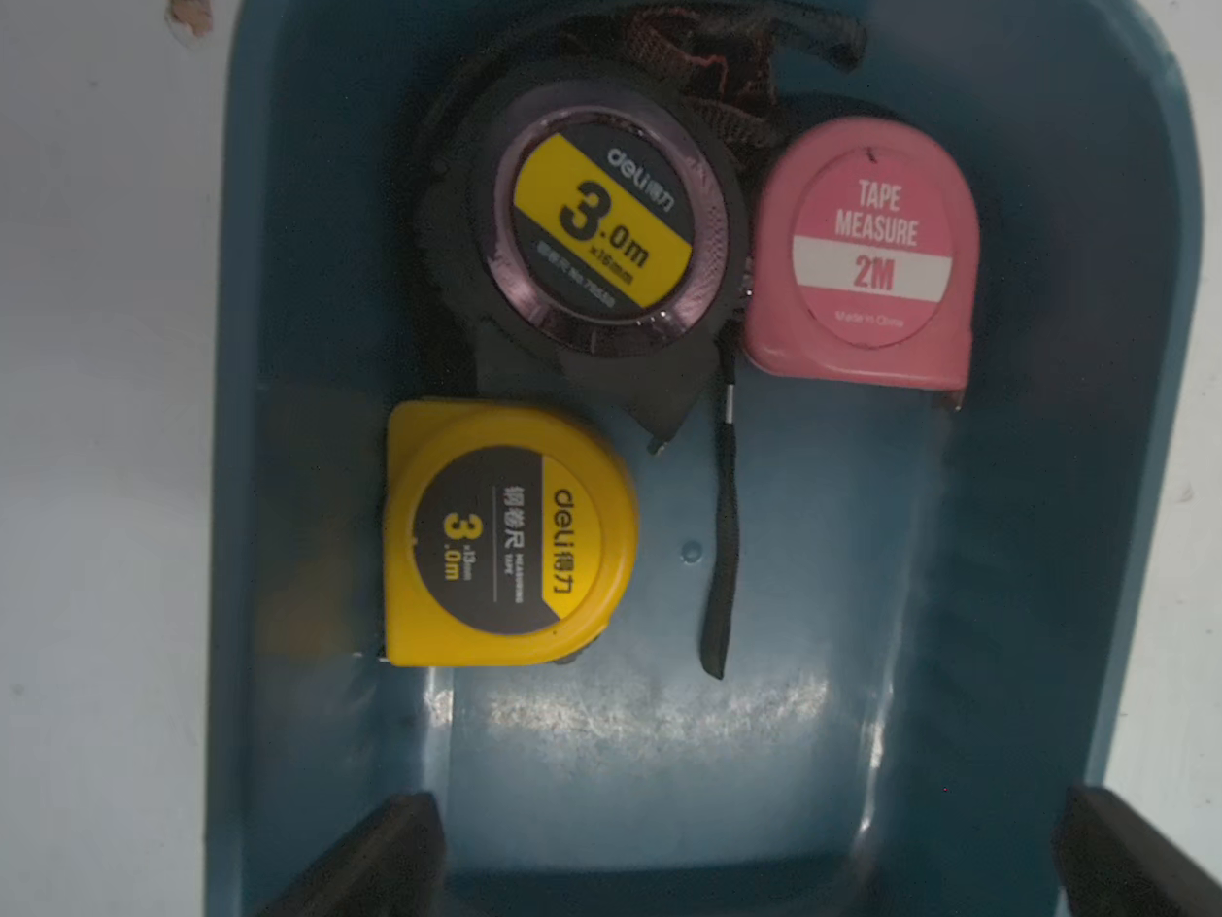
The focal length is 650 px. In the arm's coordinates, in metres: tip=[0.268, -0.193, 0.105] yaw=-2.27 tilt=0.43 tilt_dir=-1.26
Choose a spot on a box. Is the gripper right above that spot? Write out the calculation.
Box: at (1141, 319)
Going straight down, the gripper lands at: (629, 585)
Offset right in the picture: about 0.103 m
Offset up in the picture: about 0.067 m
Picture right, in the arm's axes = (cos(yaw), sin(yaw)) = (cos(-2.27), sin(-2.27)) = (-0.644, -0.765)
Picture up, in the arm's axes = (-sin(yaw), cos(yaw)) = (0.765, -0.644)
Move = offset right * picture right + offset up * picture up = 0.103 * (-0.644, -0.765) + 0.067 * (0.765, -0.644) = (-0.015, -0.122) m
Goal = tip + move = (0.268, -0.193) + (-0.015, -0.122) = (0.253, -0.315) m
Length of the move = sqrt((-0.015)^2 + (-0.122)^2) = 0.123 m
Lined up (within 0.02 m)? 0.123 >= 0.02, so no
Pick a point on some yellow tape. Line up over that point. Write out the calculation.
Yellow tape: at (505, 531)
Going straight down, the gripper lands at: (629, 585)
Offset right in the picture: about -0.031 m
Offset up in the picture: about 0.025 m
Picture right, in the arm's axes = (cos(yaw), sin(yaw)) = (cos(-2.27), sin(-2.27)) = (-0.644, -0.765)
Picture up, in the arm's axes = (-sin(yaw), cos(yaw)) = (0.765, -0.644)
Move = offset right * picture right + offset up * picture up = -0.031 * (-0.644, -0.765) + 0.025 * (0.765, -0.644) = (0.039, 0.008) m
Goal = tip + move = (0.268, -0.193) + (0.039, 0.008) = (0.307, -0.185) m
Length of the move = sqrt(0.039^2 + 0.008^2) = 0.040 m
Lined up to begin with (within 0.02 m)? 0.040 >= 0.02, so no
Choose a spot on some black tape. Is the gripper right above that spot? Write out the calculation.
Black tape: at (597, 239)
Going straight down, the gripper lands at: (629, 585)
Offset right in the picture: about -0.011 m
Offset up in the picture: about 0.081 m
Picture right, in the arm's axes = (cos(yaw), sin(yaw)) = (cos(-2.27), sin(-2.27)) = (-0.644, -0.765)
Picture up, in the arm's axes = (-sin(yaw), cos(yaw)) = (0.765, -0.644)
Move = offset right * picture right + offset up * picture up = -0.011 * (-0.644, -0.765) + 0.081 * (0.765, -0.644) = (0.069, -0.044) m
Goal = tip + move = (0.268, -0.193) + (0.069, -0.044) = (0.337, -0.237) m
Length of the move = sqrt(0.069^2 + (-0.044)^2) = 0.082 m
Lined up (within 0.02 m)? 0.082 >= 0.02, so no
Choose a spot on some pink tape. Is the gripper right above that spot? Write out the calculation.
Pink tape: at (868, 249)
Going straight down, the gripper lands at: (629, 585)
Offset right in the picture: about 0.051 m
Offset up in the picture: about 0.082 m
Picture right, in the arm's axes = (cos(yaw), sin(yaw)) = (cos(-2.27), sin(-2.27)) = (-0.644, -0.765)
Picture up, in the arm's axes = (-sin(yaw), cos(yaw)) = (0.765, -0.644)
Move = offset right * picture right + offset up * picture up = 0.051 * (-0.644, -0.765) + 0.082 * (0.765, -0.644) = (0.030, -0.092) m
Goal = tip + move = (0.268, -0.193) + (0.030, -0.092) = (0.298, -0.285) m
Length of the move = sqrt(0.030^2 + (-0.092)^2) = 0.097 m
Lined up (within 0.02 m)? 0.097 >= 0.02, so no
